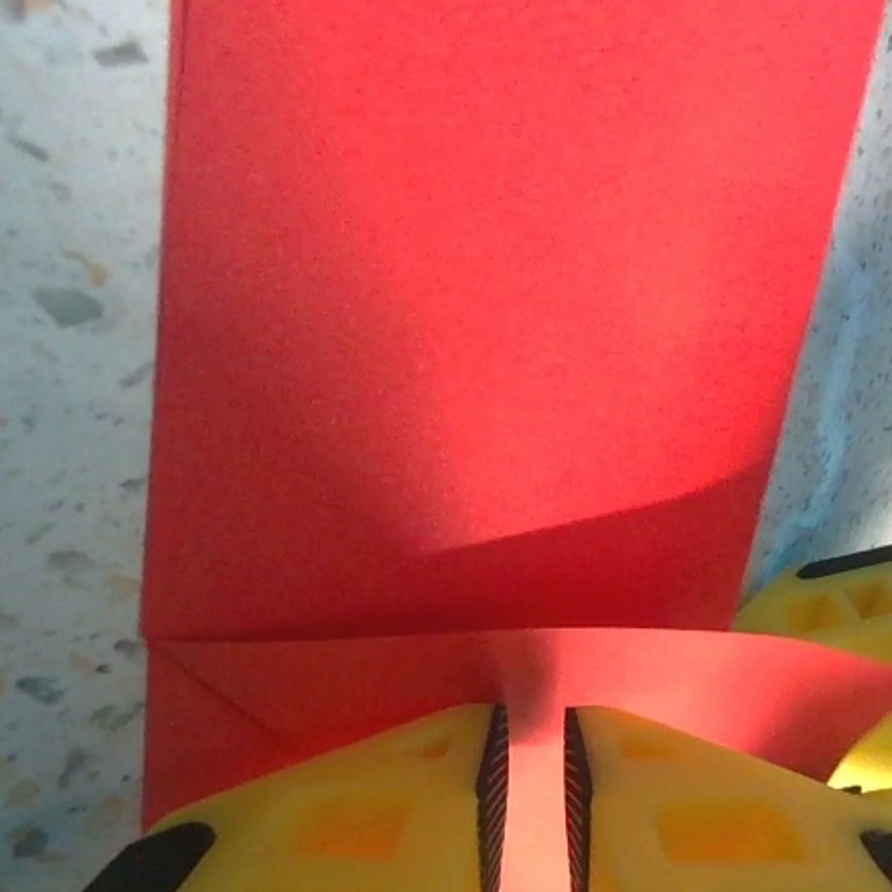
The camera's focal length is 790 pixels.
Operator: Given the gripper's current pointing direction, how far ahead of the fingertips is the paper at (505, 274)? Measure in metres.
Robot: 0.013 m.
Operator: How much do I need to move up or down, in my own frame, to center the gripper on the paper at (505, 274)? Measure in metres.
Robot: 0.052 m up.
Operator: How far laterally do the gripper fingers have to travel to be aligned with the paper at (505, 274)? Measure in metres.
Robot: 0.003 m left.
